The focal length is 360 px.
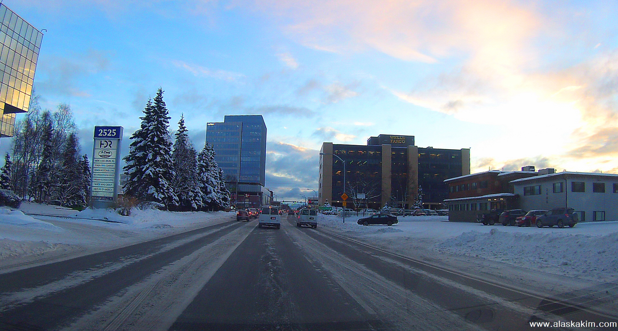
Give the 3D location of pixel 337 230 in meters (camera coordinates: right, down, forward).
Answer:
(2.68, 6.07, 34.09)

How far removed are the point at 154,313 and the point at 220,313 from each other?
3.45 ft

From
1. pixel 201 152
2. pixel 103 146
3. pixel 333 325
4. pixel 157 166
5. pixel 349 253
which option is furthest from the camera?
pixel 201 152

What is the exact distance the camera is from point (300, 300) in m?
6.80

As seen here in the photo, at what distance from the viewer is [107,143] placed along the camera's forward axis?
104 ft

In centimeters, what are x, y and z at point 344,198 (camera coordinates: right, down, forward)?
(368, 348, 3791)

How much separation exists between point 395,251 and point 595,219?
3605 centimetres

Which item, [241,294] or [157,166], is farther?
[157,166]

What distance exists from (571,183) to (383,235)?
2650cm

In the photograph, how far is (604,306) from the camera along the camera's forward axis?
21.9ft

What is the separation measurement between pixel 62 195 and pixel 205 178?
20603 millimetres

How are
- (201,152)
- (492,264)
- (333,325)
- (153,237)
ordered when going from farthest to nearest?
(201,152)
(153,237)
(492,264)
(333,325)

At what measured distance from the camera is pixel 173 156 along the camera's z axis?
1969 inches

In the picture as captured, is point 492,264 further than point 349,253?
No

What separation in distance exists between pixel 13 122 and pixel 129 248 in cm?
4536

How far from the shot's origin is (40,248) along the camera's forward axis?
12445mm

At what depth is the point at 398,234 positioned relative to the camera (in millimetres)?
25094

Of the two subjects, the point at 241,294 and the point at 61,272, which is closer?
the point at 241,294

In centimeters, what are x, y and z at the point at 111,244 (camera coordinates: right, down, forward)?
(-875, 348, 1605)

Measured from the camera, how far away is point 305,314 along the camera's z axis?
5.91 metres

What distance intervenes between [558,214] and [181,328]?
101 ft

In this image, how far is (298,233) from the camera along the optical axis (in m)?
27.0

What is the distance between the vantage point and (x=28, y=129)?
4647cm
